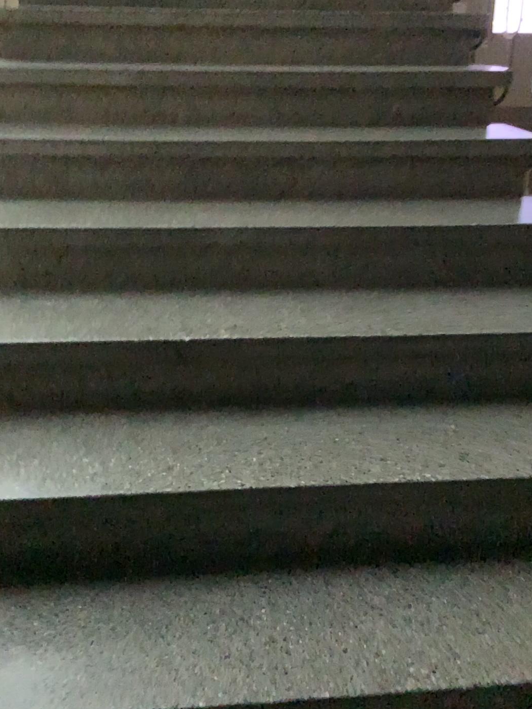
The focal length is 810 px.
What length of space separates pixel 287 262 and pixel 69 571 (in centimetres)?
87

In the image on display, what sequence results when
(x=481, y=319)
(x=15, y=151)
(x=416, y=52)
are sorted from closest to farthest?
(x=481, y=319), (x=15, y=151), (x=416, y=52)

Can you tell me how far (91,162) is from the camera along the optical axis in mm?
2101

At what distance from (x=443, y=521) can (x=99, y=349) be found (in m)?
0.75

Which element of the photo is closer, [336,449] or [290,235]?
[336,449]

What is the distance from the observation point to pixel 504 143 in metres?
2.19

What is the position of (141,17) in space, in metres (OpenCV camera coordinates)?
(-0.42, -1.15, 2.70)

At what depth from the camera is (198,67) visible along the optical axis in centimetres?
243

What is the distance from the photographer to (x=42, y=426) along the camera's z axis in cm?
162

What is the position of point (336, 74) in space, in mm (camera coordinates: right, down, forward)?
(215, -851, 2426)

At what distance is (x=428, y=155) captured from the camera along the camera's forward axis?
2156mm

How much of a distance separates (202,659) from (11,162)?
1.39 m

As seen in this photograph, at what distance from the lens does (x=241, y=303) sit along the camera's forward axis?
71.9 inches

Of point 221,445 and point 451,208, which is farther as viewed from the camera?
point 451,208

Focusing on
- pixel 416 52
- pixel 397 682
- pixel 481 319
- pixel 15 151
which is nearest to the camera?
pixel 397 682

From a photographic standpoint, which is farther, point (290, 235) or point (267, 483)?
point (290, 235)

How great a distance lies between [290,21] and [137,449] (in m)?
1.80

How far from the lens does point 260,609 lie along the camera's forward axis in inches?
53.7

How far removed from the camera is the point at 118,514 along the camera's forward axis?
1.43m

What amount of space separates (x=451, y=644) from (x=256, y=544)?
1.24 feet

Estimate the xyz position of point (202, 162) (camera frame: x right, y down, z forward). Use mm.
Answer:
(-167, -506, 2120)

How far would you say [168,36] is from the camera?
103 inches

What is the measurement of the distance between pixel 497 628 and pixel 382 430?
17.1 inches
